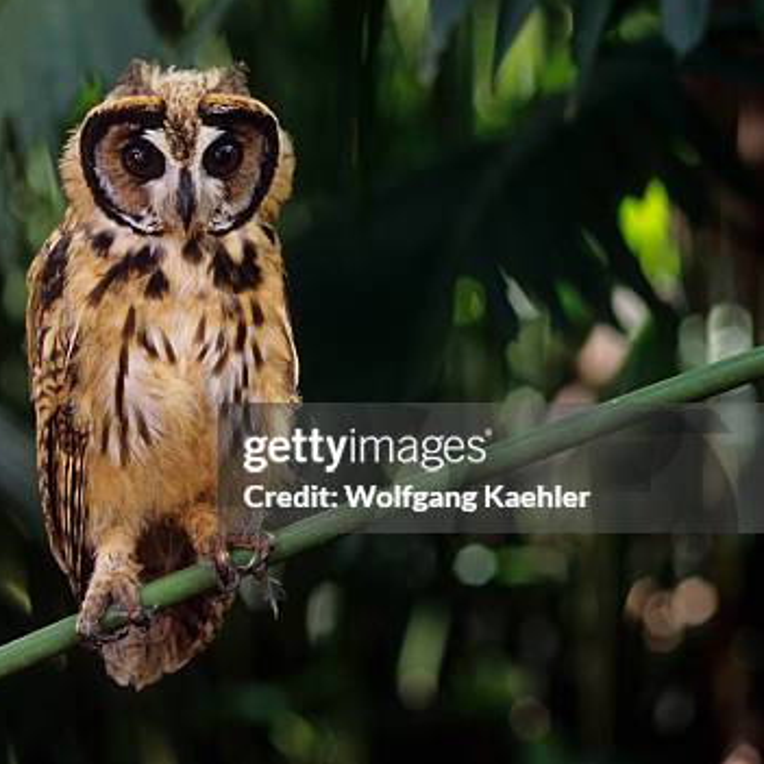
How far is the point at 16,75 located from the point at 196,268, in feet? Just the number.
2.1
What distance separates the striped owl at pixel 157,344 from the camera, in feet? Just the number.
5.5
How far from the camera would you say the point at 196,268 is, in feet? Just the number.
5.5
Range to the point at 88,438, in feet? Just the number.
5.7
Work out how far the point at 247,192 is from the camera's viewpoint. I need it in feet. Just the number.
5.5
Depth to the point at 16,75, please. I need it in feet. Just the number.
7.6
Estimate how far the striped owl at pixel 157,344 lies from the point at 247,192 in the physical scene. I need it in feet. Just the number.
0.3
